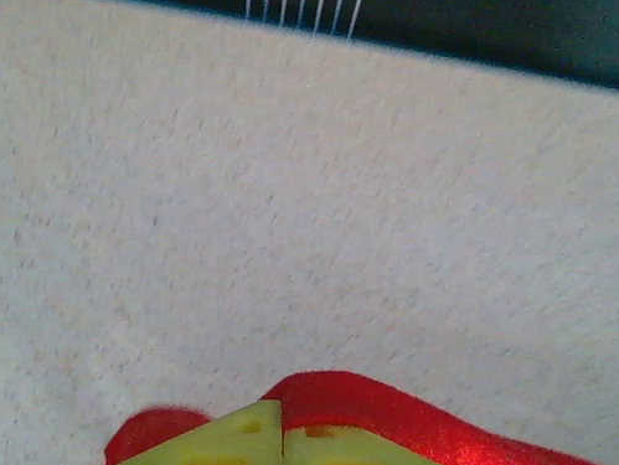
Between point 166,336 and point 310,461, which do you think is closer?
point 310,461

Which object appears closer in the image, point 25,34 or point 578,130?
point 25,34

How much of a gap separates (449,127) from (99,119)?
0.320 metres

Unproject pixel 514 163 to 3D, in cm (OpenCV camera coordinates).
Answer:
(18.8, -6.4, 46.1)

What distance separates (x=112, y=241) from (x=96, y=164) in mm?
75

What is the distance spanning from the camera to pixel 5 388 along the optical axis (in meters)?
0.297

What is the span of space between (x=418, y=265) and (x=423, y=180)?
0.085m

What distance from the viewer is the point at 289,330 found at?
348 mm

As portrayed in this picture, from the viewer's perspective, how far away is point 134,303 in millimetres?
339

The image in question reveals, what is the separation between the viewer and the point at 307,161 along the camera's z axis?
424 millimetres

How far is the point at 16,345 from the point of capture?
311 mm

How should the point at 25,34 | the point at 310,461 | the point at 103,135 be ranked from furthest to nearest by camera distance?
the point at 25,34 → the point at 103,135 → the point at 310,461

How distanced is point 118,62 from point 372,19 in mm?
259

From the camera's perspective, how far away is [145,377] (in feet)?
1.035

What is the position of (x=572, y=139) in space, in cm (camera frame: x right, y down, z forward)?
(25.4, -9.0, 48.8)

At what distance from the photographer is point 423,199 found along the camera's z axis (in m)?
0.425

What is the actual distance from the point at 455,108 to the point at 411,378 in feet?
0.895

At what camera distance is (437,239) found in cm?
40.6

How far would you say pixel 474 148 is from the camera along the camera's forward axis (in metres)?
0.462

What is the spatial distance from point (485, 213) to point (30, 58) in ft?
1.427

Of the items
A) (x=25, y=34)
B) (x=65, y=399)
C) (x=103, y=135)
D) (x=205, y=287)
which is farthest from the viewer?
(x=25, y=34)

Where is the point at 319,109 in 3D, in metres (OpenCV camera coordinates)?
(0.009, -0.114, 0.456)

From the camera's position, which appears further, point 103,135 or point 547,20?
point 547,20
